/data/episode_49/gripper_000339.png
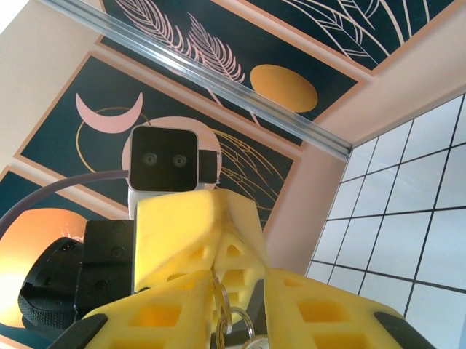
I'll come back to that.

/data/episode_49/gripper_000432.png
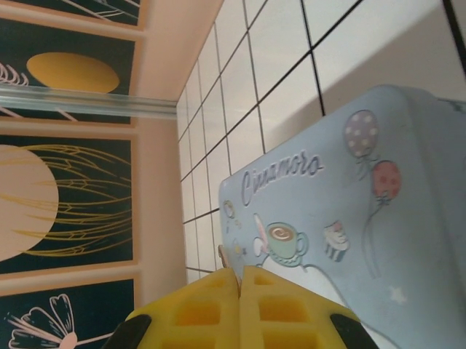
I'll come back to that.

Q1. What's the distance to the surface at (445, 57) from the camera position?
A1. Approximately 147 mm.

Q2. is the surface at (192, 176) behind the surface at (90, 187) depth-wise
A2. No.

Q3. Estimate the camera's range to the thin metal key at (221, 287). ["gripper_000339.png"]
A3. Approximately 103 mm.

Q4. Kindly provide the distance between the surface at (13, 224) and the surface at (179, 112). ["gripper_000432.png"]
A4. Approximately 440 mm.

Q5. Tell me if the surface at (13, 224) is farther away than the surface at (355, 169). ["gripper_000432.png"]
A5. Yes.

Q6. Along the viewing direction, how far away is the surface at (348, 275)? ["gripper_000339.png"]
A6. Approximately 498 mm.

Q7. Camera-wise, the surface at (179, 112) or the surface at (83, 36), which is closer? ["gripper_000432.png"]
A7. The surface at (83, 36).

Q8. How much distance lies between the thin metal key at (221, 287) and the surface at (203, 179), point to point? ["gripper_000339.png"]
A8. Approximately 96 mm.

